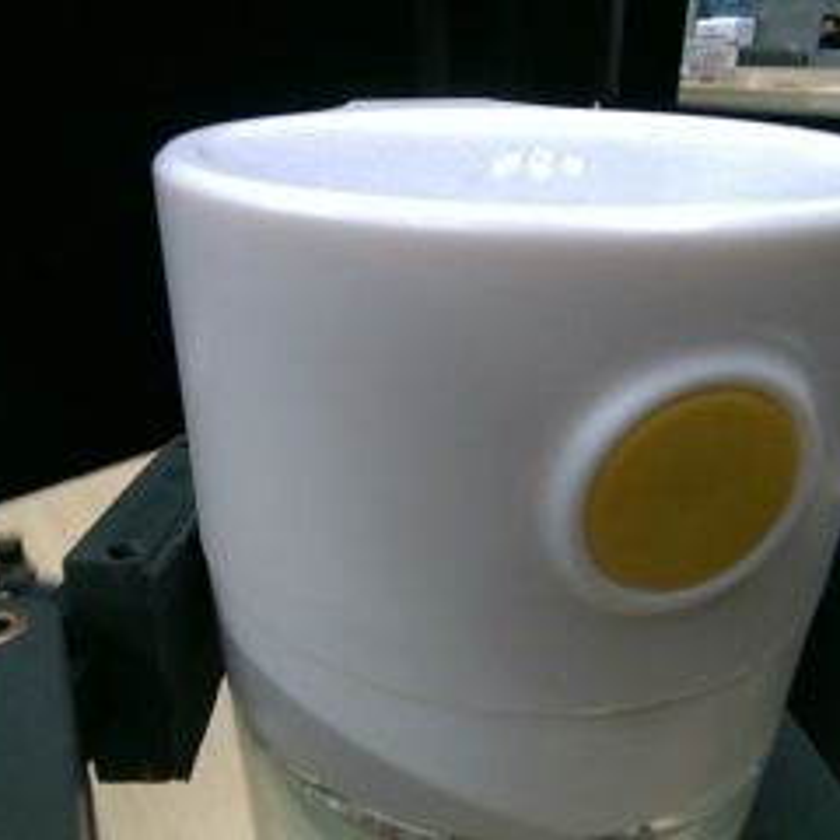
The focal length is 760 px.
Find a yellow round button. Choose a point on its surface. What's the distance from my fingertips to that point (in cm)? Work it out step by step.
Where the fingertips would meet: at (471, 464), depth ≈ 11.2 cm
Yellow round button: at (694, 481), depth ≈ 5.3 cm
Ahead = object depth - fingertip depth = 5.3 - 11.2 = -5.9 cm
Right of the fingertips ≈ 1.1 cm
Down from the fingertips ≈ -0.2 cm
Straight-line distance = sqrt(ahead^2 + right^2 + down^2) = sqrt((-5.9)^2 + 1.1^2 + (-0.2)^2) = 6.0 cm
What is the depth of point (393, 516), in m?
0.06
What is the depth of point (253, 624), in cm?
7.0
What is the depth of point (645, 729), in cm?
6.5
